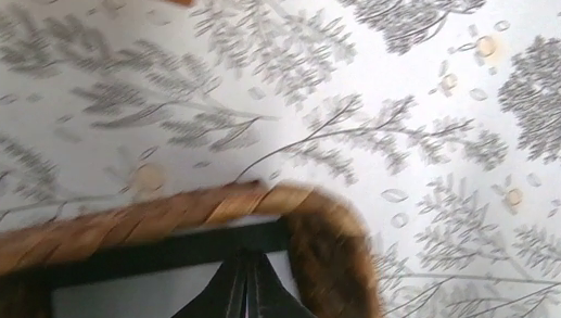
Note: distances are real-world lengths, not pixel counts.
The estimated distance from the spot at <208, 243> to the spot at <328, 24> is 0.103 m.
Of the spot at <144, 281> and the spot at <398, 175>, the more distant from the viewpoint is the spot at <398, 175>.
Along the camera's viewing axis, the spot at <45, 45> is 0.168 m out.
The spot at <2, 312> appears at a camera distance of 0.146 m.
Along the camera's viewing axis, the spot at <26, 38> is 0.166 m out.
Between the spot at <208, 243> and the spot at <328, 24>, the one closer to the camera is the spot at <208, 243>.
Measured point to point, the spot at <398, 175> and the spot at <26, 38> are 0.158 m apart.
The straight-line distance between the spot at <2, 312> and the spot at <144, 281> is 0.047 m.
